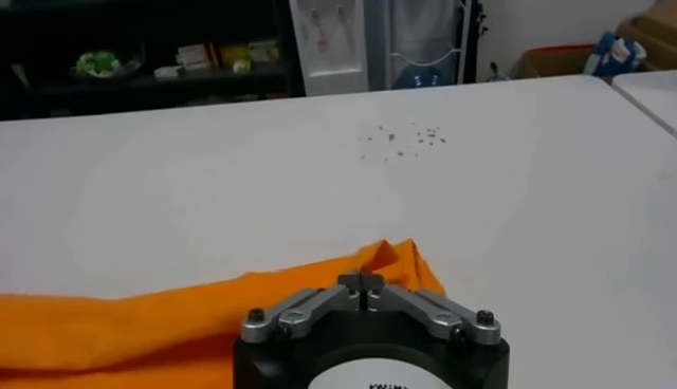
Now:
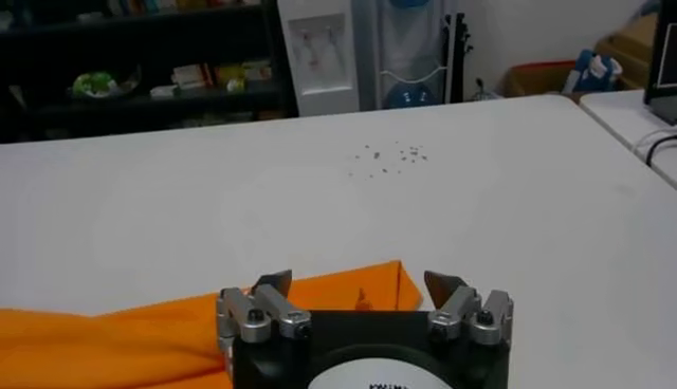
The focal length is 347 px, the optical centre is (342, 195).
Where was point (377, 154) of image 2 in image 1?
[391, 136]
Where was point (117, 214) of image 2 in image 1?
[114, 195]
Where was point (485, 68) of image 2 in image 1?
[499, 52]
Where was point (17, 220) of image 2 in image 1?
[9, 200]
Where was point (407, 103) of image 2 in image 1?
[419, 85]
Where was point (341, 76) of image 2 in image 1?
[350, 58]
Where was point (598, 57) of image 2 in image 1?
[621, 40]
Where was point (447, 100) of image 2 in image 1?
[461, 83]
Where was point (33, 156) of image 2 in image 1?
[29, 134]
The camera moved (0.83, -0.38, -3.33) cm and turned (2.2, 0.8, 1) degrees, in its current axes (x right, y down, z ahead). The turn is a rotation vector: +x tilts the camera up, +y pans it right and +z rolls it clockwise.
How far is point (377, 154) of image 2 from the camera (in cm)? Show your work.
In image 1: (391, 136)
Lens distortion: small
Corrected for the turn = (391, 136) rotated by (-2.2, -0.8, -1) degrees = (385, 149)
Parallax in x = 385 - 377 = 8 px, too small to triangulate
Depth by eye: about 52.3 cm
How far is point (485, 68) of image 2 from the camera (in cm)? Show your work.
In image 1: (499, 52)
Lens distortion: small
Corrected for the turn = (499, 52) rotated by (-2.2, -0.8, -1) degrees = (489, 66)
Parallax in x = 489 - 485 = 4 px, too small to triangulate
Depth by eye: about 192.2 cm
